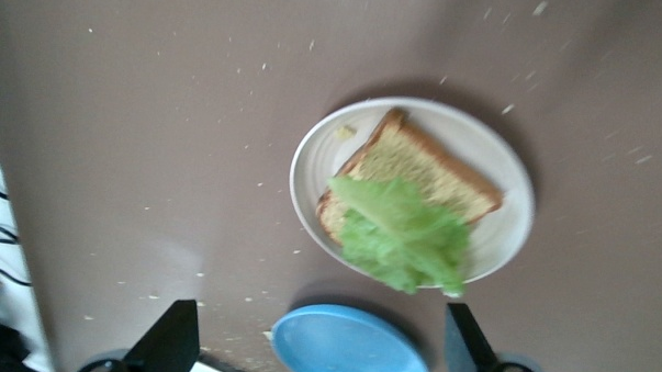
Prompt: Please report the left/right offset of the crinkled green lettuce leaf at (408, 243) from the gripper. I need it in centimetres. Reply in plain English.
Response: The side-to-side move that centers the gripper on the crinkled green lettuce leaf at (408, 243) is 5.9 cm right.

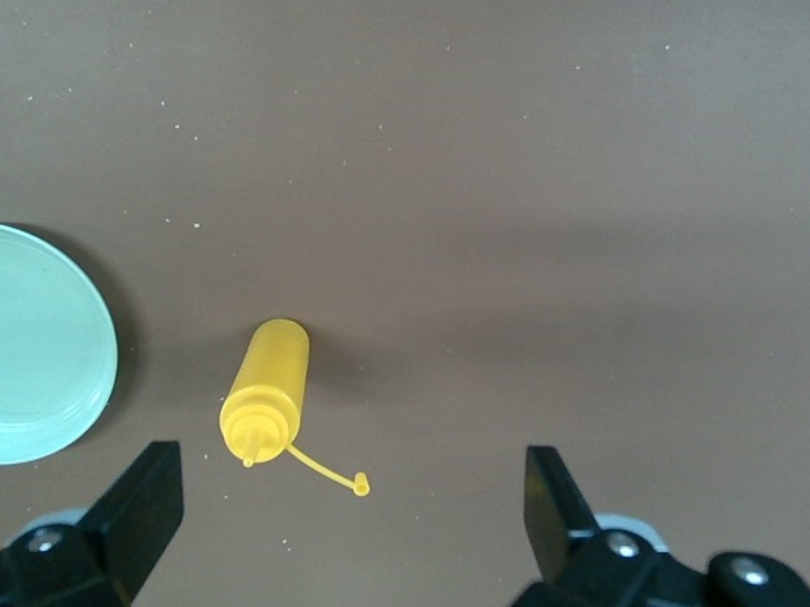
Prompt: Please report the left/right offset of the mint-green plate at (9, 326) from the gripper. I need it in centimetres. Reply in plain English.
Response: The side-to-side move that centers the gripper on the mint-green plate at (9, 326) is 29.6 cm left.

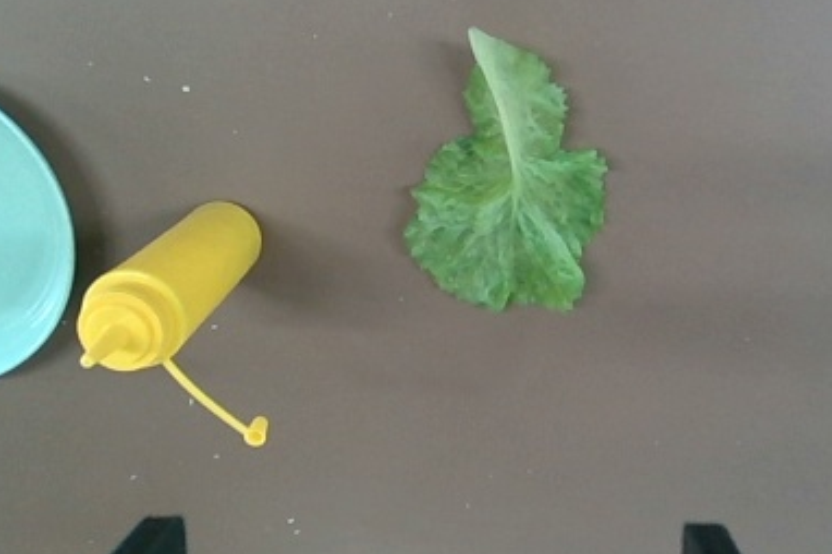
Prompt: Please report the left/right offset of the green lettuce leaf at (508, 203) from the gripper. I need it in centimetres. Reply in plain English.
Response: The side-to-side move that centers the gripper on the green lettuce leaf at (508, 203) is 2.0 cm right.

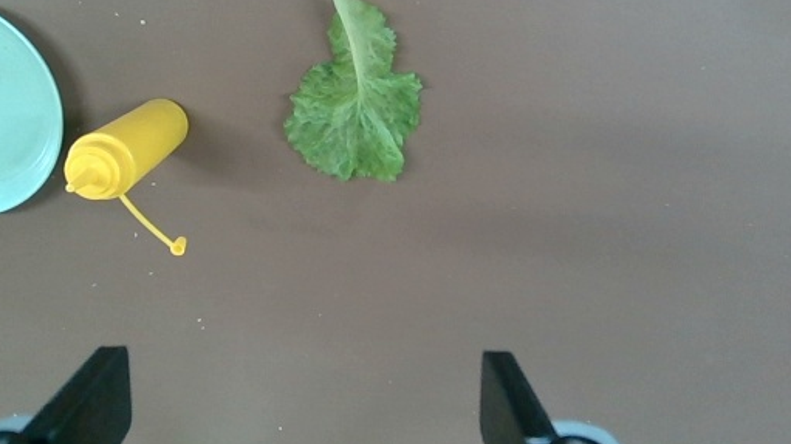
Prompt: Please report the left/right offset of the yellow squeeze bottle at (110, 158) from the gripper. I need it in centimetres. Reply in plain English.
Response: The side-to-side move that centers the gripper on the yellow squeeze bottle at (110, 158) is 14.7 cm left.

